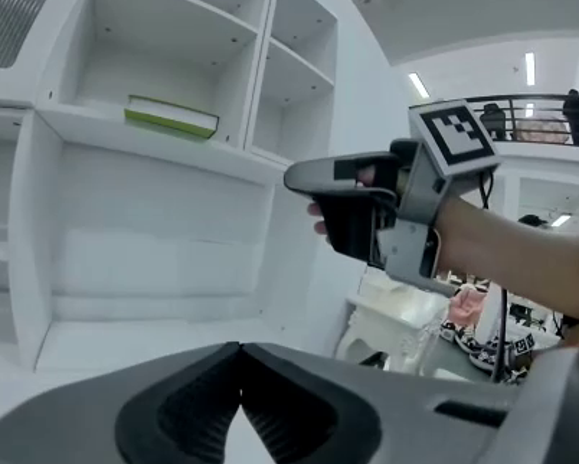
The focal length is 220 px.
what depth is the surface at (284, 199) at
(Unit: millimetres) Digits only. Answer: 766
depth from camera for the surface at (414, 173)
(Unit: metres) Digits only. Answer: 0.160
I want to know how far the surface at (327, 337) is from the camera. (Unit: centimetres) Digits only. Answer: 125.7
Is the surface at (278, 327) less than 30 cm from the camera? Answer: No
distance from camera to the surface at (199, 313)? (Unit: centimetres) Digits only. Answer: 66.5
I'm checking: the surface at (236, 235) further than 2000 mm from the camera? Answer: No
